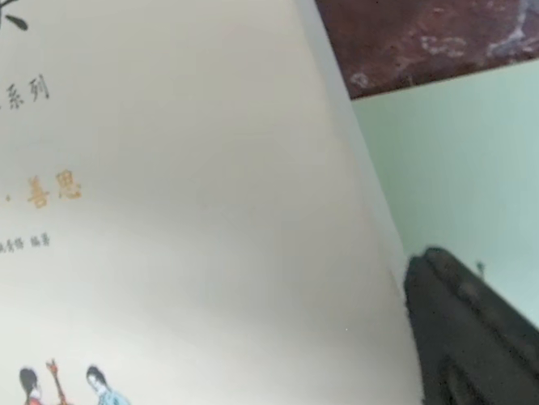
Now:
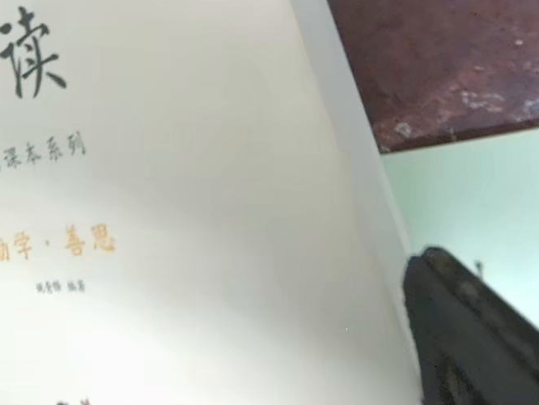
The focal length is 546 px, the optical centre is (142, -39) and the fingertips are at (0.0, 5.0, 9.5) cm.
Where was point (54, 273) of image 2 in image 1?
[16, 230]
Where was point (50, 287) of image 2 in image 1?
[12, 246]
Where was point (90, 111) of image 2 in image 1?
[54, 53]
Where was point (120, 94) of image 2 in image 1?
[88, 39]
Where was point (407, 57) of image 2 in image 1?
[363, 2]
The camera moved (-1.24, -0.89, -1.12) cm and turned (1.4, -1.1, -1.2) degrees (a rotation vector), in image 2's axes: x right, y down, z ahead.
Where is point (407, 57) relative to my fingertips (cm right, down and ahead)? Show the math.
Same point in image 1: (363, 2)
Lens distortion: small
With the camera's turn undone = (363, 2) rotated by (-1.4, 1.1, 1.2) degrees = (375, 21)
Disparity in y = 21 - 57 = -36 px
Pixels from centre = 21 - (-39) = 60 px
Depth = (focal length × move down - pixels from centre × move ahead) / disparity = (546 × (-0.89) - 60 × (-1.12)) / (-36) = (-485.94 - (-67.2)) / (-36) = -418.74 / (-36) = 11.6 cm
Right of the camera = (x - centre x) × depth / focal length = (407 - 142) × 11.6 / 546 = 5.6 cm
Down from the camera = (y - centre y) × depth / focal length = (57 - (-39)) × 11.6 / 546 = 2.0 cm
Offset = (right, down, depth) - fingertips = (5.6, 2.0, 11.6) - (0.0, 5.0, 9.5) = (5.6, -3.0, 2.1) cm
Between the fingers? no
